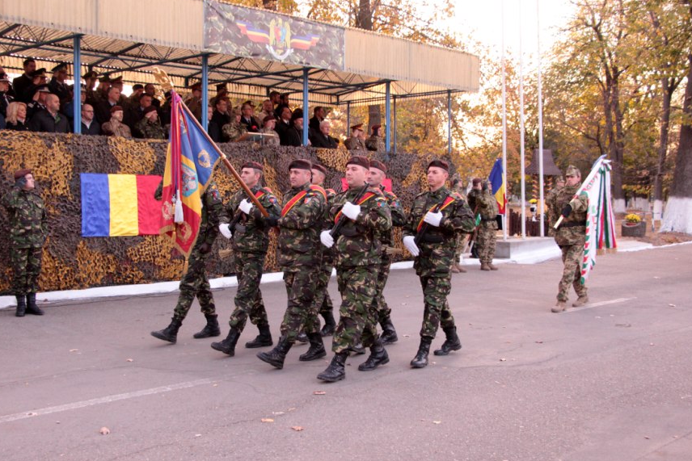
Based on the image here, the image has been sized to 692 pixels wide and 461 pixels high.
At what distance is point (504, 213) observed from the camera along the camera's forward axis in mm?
19062

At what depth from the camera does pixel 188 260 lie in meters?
7.97

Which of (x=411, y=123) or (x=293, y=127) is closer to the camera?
(x=293, y=127)

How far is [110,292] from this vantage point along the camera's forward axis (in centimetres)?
1149

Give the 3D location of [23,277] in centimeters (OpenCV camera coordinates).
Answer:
(-430, 63, 970)

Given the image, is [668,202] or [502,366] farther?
[668,202]

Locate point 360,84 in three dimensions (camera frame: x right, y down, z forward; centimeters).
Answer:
(38, -375, 1890)

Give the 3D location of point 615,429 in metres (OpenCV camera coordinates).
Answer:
(1.92, 1.42, 5.28)

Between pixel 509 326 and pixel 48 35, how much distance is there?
31.0 ft

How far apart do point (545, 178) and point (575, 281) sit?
34.5 metres

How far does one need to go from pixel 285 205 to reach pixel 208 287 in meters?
1.75

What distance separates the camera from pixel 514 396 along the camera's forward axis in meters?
6.07

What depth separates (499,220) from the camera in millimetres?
22893

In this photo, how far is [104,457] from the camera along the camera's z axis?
4538 millimetres

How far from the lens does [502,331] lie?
903cm

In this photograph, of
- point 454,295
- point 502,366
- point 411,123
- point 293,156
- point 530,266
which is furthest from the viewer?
point 411,123

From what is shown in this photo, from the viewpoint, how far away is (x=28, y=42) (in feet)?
44.0

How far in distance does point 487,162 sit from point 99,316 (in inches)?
1278

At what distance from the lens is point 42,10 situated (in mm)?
10870

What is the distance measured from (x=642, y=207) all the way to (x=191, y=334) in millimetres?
60672

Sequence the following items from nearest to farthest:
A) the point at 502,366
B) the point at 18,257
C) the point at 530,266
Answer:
1. the point at 502,366
2. the point at 18,257
3. the point at 530,266

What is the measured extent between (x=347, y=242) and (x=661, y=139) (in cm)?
2869
